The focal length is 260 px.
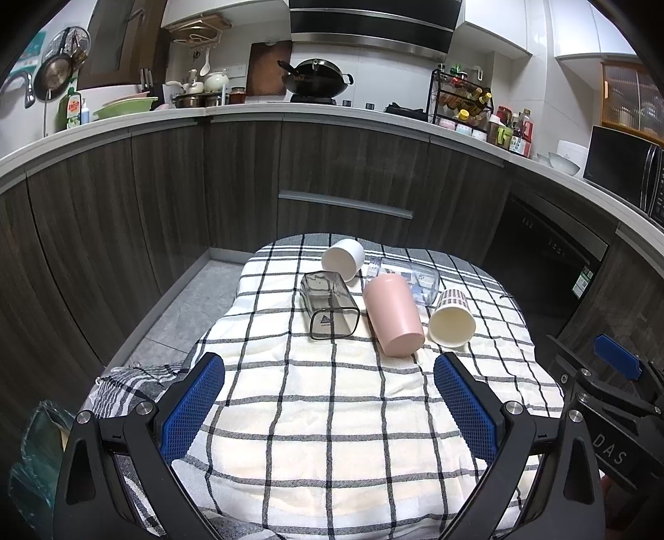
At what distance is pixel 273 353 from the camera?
0.317 m

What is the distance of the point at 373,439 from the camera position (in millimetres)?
235

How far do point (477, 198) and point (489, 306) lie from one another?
0.711 meters

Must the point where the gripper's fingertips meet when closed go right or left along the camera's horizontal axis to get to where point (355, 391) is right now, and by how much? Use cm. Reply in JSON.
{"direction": "right", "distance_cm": 3.2}

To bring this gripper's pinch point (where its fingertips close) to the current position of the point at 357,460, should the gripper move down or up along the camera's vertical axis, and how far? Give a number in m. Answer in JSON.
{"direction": "down", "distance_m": 0.146}

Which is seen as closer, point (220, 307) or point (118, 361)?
point (118, 361)

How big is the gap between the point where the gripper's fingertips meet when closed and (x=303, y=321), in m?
0.248

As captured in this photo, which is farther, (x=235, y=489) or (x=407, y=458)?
(x=407, y=458)

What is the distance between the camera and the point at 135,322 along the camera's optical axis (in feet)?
2.486

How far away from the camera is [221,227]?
1198 mm

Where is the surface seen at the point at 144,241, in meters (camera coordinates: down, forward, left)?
(-0.147, 0.749, 0.671)

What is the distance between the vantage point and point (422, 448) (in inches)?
8.85

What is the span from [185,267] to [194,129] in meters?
0.638

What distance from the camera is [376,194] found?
3.334 feet

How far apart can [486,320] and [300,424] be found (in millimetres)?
386

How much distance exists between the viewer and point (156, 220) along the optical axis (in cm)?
79.1

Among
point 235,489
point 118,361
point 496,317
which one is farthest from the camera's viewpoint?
point 118,361

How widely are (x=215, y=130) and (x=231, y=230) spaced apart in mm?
510

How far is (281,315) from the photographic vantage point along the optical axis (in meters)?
0.377

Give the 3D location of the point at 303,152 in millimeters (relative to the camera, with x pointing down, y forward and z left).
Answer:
(-529, 950, 103)

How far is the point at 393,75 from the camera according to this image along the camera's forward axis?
1.103 metres

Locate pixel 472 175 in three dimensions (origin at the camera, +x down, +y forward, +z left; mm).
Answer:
(-447, 889, -603)

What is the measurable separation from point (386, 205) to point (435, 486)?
1.015m

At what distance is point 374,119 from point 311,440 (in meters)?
0.998

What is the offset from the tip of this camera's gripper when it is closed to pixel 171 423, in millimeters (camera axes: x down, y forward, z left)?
(10, -70, 50)

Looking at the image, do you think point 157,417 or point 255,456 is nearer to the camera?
point 157,417

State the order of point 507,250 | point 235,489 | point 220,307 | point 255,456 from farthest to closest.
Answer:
point 220,307, point 507,250, point 255,456, point 235,489
